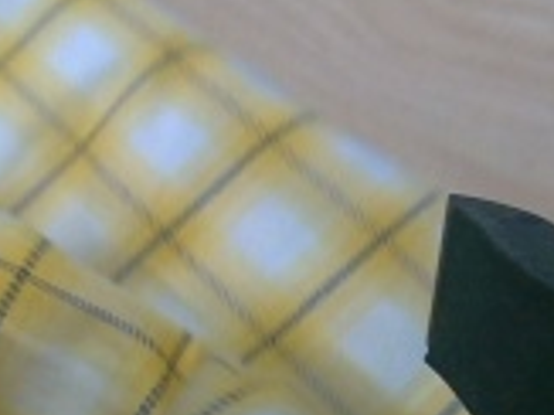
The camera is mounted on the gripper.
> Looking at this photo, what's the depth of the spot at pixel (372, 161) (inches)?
approximately 6.2 in
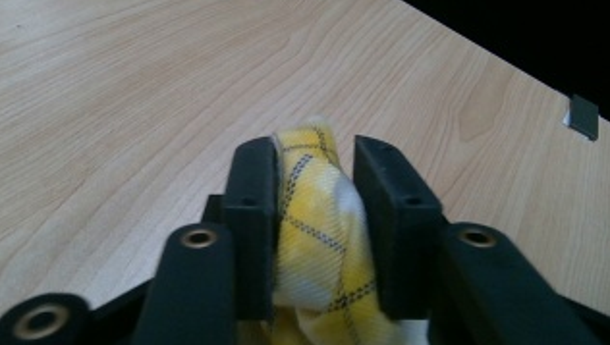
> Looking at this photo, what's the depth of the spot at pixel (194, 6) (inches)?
approximately 10.5 in
